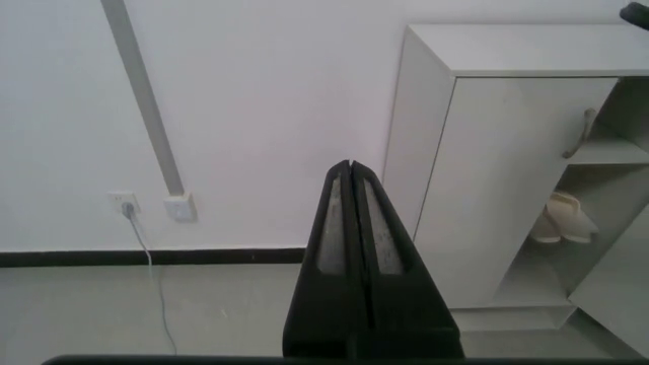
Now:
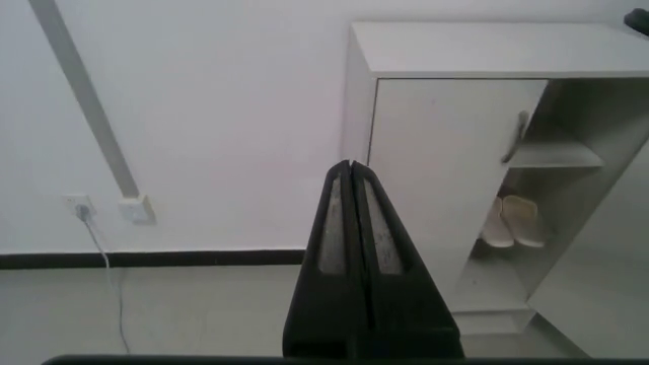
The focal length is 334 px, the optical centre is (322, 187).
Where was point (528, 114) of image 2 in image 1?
[595, 111]
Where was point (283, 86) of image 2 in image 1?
[334, 87]
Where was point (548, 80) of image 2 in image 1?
[618, 78]
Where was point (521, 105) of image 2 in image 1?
[589, 103]
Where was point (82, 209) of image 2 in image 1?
[128, 207]
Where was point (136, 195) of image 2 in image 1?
[181, 193]
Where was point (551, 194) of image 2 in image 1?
[593, 191]
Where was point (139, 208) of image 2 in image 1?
[184, 206]
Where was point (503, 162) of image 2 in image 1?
[564, 159]
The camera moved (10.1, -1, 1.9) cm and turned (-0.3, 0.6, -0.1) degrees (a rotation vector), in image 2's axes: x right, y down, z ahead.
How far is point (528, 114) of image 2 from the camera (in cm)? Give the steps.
Same point in image 1: (595, 111)
Lens distortion: small
Without the rotation = (595, 111) rotated by (0.3, -0.6, 0.1) degrees = (590, 110)
Disparity in x = 590 - 528 = 62 px
Pixels from centre = 590 - 322 = 268 px
Depth = (focal length * move right - pixels from centre * move ahead) / disparity = (334 * 10.1 - 268 * 1.9) / 62 = (3373.4 - 509.2) / 62 = 2864.2 / 62 = 46.2 cm
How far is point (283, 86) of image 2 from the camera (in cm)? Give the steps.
Same point in image 1: (334, 87)
Lens distortion: small
Without the rotation = (334, 87) rotated by (0.3, -0.6, 0.1) degrees = (331, 85)
Disparity in x = 331 - 283 = 48 px
Pixels from centre = 331 - 322 = 9 px
Depth = (focal length * move right - pixels from centre * move ahead) / disparity = (334 * 10.1 - 9 * 1.9) / 48 = (3373.4 - 17.1) / 48 = 3356.3 / 48 = 69.9 cm
